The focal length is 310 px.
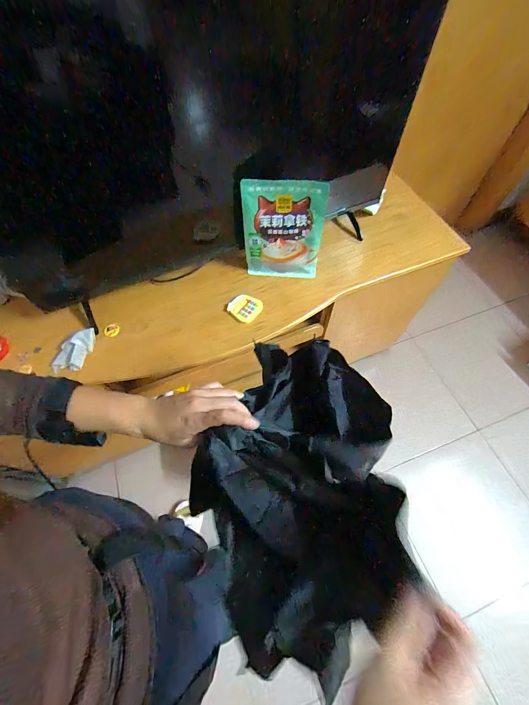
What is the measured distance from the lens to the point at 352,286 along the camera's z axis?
86.6 centimetres

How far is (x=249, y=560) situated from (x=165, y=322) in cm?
61.9

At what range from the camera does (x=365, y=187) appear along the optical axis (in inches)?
33.55

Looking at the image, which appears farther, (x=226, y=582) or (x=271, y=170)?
(x=271, y=170)

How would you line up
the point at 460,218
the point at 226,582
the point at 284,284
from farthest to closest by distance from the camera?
1. the point at 460,218
2. the point at 284,284
3. the point at 226,582

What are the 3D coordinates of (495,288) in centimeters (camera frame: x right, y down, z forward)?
(137.0, -37.8, 181.7)

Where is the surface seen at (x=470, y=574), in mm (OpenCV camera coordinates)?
(814, 873, 1209)

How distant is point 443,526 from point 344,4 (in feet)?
5.334

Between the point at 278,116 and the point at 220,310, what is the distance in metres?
0.445

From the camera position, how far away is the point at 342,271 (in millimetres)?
894

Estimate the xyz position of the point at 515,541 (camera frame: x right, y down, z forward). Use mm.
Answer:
(981, 738, 1200)

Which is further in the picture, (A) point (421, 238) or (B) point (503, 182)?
(B) point (503, 182)

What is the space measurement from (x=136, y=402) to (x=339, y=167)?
2.406ft

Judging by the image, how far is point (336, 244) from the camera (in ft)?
3.087

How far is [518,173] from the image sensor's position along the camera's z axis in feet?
5.402

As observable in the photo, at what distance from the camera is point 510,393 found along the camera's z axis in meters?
1.418

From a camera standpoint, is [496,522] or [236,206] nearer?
[236,206]

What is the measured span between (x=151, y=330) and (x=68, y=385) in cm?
44.8

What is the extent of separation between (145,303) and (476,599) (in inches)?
61.67

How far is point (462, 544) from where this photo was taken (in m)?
1.274

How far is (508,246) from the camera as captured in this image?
175.9 cm

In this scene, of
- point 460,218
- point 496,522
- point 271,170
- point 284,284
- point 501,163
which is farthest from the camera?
point 460,218

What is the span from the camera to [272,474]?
36.4cm
